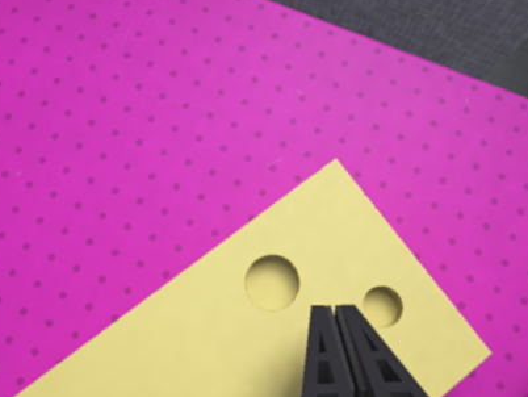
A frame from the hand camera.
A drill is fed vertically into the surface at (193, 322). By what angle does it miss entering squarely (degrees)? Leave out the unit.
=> 0
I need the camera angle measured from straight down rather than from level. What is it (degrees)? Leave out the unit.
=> 10
